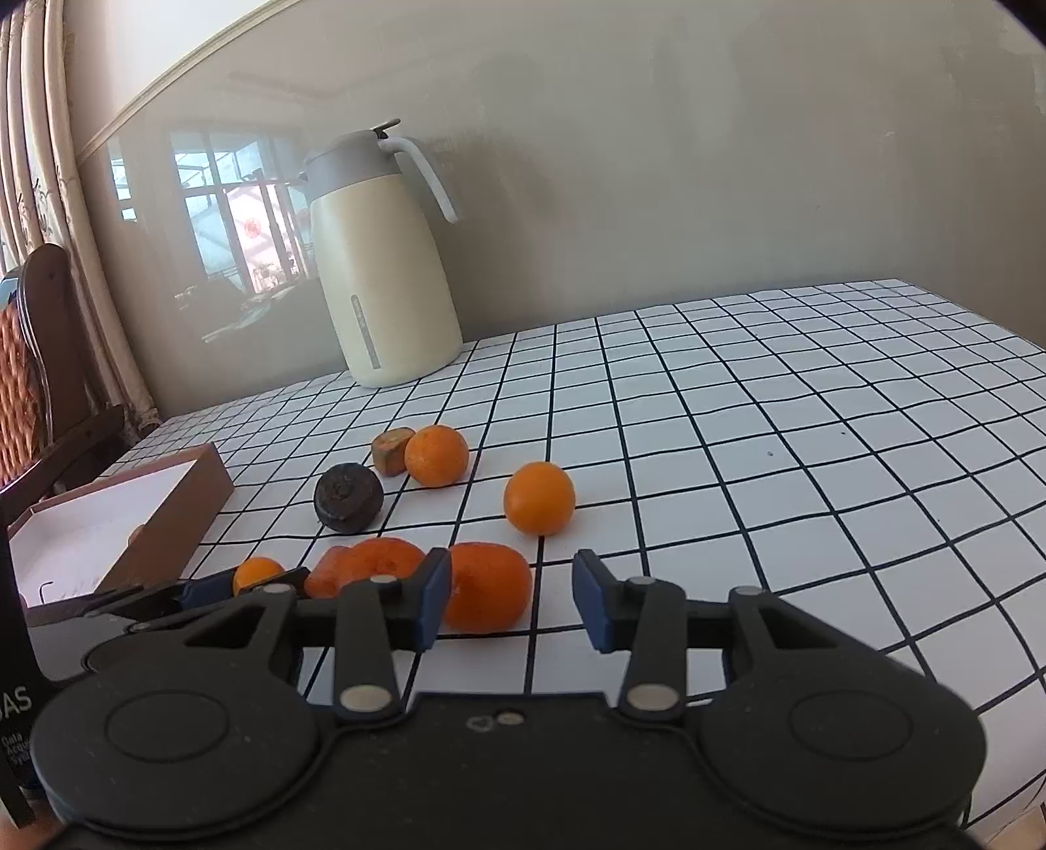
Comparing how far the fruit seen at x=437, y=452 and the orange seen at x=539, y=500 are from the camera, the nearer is the orange.
